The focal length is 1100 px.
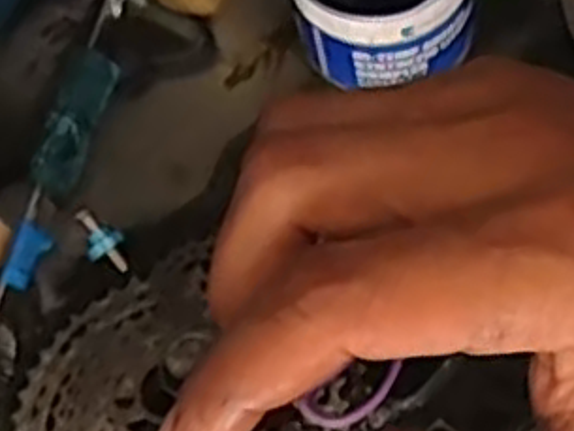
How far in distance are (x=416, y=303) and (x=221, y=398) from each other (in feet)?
0.134

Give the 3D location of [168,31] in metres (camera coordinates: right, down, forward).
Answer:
(-0.069, -0.110, 0.672)

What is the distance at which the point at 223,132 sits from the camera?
67.5 cm

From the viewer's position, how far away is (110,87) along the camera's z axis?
65.8cm

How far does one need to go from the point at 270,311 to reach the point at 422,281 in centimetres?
2.8

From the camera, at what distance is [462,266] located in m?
0.196

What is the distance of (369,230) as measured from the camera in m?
0.212

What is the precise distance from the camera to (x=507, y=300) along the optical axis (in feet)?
0.643

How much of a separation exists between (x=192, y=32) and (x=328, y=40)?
10.2 centimetres

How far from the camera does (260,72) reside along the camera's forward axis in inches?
26.50

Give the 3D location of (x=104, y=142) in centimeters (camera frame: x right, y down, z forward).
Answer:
(-10.7, -4.4, 67.6)

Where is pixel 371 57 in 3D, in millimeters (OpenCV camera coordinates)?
(47, -85, 597)

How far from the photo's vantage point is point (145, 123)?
26.63 inches

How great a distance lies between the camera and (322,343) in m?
0.199

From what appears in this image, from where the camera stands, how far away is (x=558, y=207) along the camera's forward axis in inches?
7.72

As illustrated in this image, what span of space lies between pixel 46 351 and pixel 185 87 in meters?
0.177

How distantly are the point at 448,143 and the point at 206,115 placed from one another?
0.474 metres
